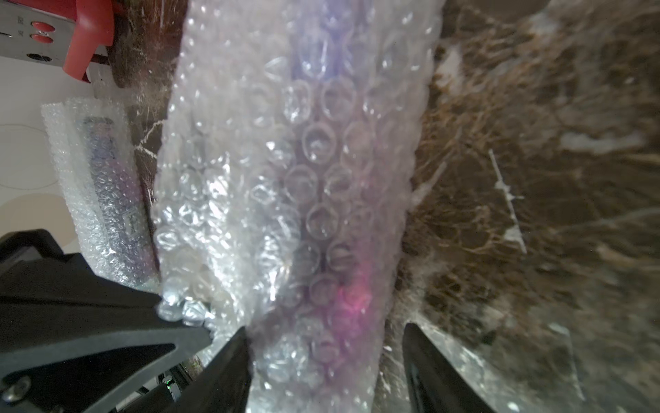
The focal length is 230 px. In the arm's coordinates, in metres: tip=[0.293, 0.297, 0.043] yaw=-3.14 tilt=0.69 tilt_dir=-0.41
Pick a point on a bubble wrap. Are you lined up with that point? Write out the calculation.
Bubble wrap: pixel (86, 124)
Going straight down, the gripper lands at: (369, 297)
Error right in the picture ≈ -0.338 m
Error up in the picture ≈ 0.097 m
Picture right, in the arm's axes = (cos(yaw), sin(yaw)) = (cos(-3.14), sin(-3.14)) = (-1.000, -0.002)
Picture up, in the arm's axes = (-sin(yaw), cos(yaw)) = (0.002, -1.000)
Move = error right × picture right + error up × picture up = -0.338 × (-1.000, -0.002) + 0.097 × (0.002, -1.000) = (0.338, -0.096) m
New position = tip + move = (0.293, 0.297) + (0.338, -0.096) = (0.631, 0.201) m
Distance to move = √(0.338² + (-0.096)²) = 0.351 m
Lined up (within 0.02 m)? 0.351 ≥ 0.02, so no
